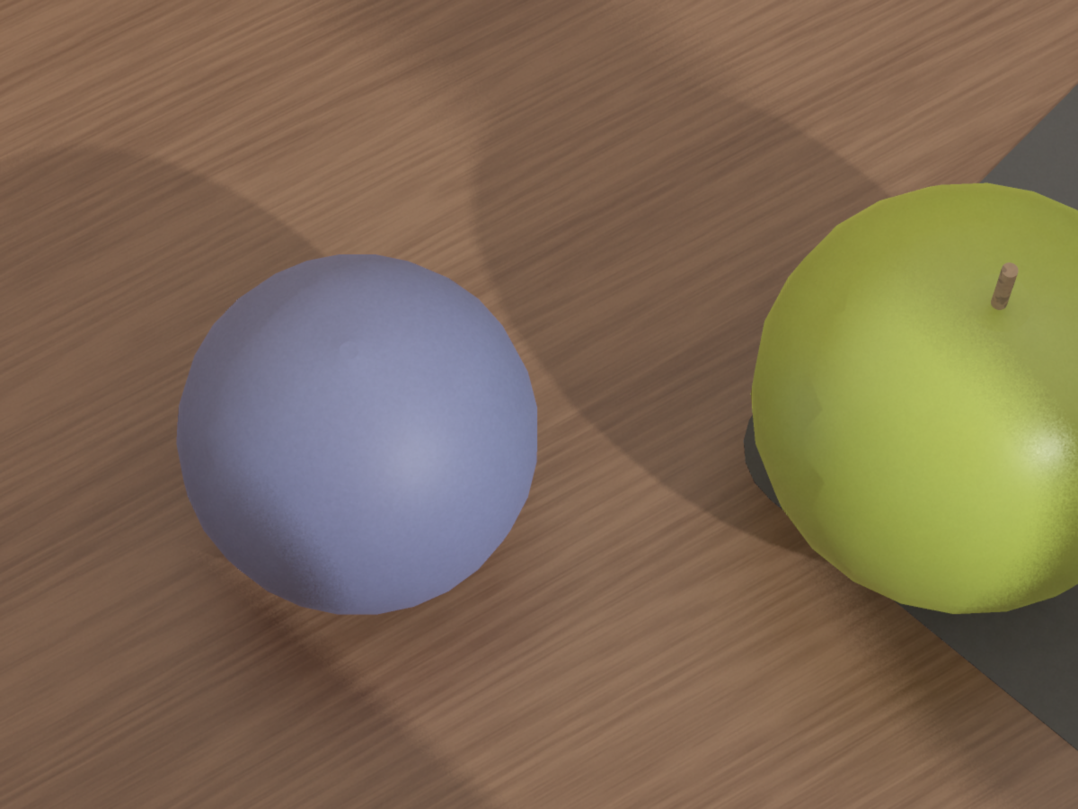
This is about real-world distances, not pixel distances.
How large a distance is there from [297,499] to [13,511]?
0.074m

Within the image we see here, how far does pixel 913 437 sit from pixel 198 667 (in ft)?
0.417

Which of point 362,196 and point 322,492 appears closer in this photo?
point 322,492

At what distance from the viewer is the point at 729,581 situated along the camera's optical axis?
46.3 cm

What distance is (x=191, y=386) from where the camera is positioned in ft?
1.412

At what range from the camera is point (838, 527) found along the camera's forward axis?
0.425 m

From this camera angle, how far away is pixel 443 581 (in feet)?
1.416

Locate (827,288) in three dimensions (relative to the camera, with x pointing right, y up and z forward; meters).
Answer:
(0.045, 0.018, 0.425)

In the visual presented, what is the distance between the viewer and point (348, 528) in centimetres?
41.6

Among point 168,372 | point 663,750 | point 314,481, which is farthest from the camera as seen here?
point 168,372

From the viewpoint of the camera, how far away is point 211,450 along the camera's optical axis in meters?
0.422

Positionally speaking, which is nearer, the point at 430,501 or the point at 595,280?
the point at 430,501

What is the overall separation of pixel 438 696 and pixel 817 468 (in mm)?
77

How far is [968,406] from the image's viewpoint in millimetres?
409

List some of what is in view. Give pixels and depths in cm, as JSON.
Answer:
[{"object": "ball", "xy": [357, 434], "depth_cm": 41.3}]

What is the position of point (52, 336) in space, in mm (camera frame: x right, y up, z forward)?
(-86, 12, 482)

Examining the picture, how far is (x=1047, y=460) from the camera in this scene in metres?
0.410

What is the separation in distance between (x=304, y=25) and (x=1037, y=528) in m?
0.179
